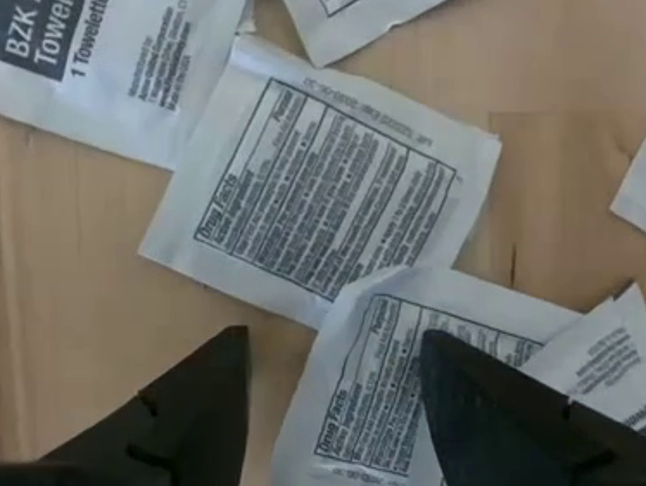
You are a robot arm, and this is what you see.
Query: If the camera were centred on the BZK towelette packet at x=68, y=33 and should pan to centre the printed white packet at x=316, y=198, which pan direction would be an error, right or left? Return JSON.
Result: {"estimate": "left"}
Query: If you cut out the BZK towelette packet at x=68, y=33 and the printed white packet at x=316, y=198 and pasted them in a row reversing their left-to-right order, which would be leftmost, the printed white packet at x=316, y=198 or the BZK towelette packet at x=68, y=33? Return JSON.
Result: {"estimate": "the printed white packet"}
